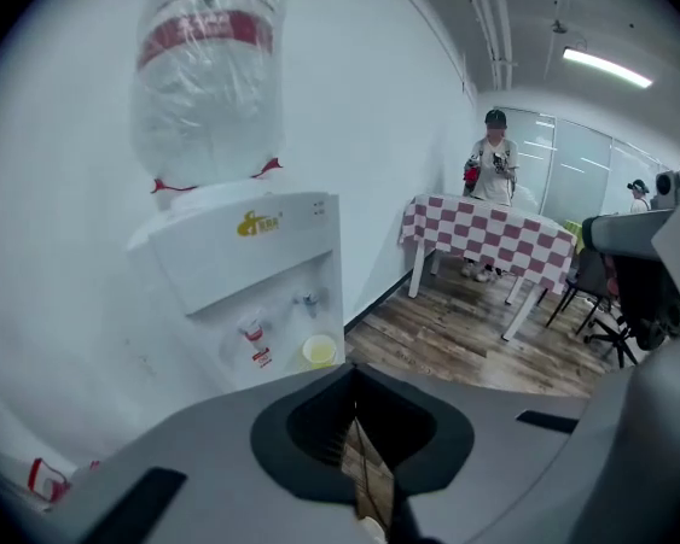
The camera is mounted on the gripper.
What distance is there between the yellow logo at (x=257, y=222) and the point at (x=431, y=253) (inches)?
78.0 in
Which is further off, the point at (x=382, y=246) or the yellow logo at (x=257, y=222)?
the point at (x=382, y=246)
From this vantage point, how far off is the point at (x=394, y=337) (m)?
1.011 m
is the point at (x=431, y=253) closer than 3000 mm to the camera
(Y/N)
Y
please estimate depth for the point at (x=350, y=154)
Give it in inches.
24.5 in
